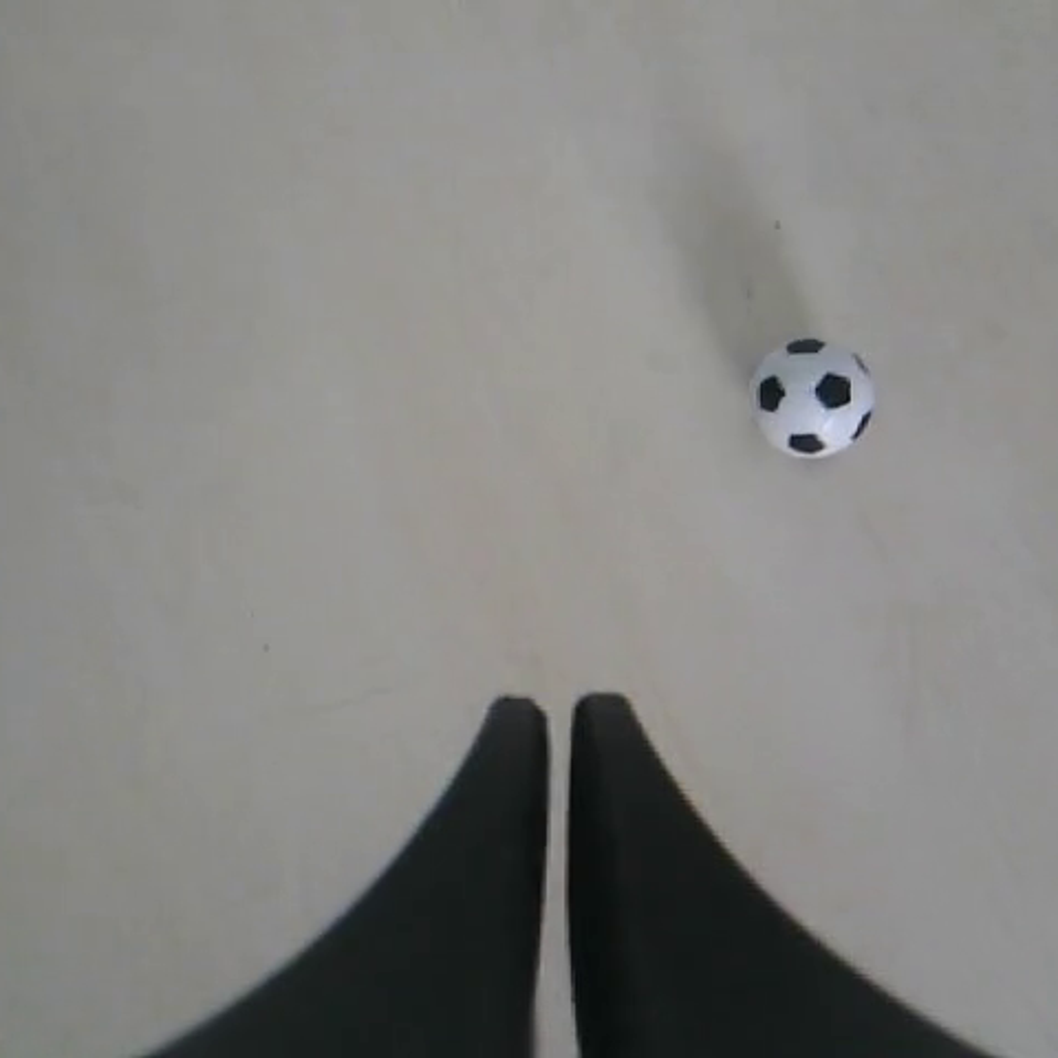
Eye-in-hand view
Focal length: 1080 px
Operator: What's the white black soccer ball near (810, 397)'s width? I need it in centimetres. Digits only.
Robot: 3.4
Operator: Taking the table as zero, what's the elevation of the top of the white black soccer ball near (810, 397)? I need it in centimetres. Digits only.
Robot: 4.2
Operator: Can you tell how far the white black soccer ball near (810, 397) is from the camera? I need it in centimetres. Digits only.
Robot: 30.7
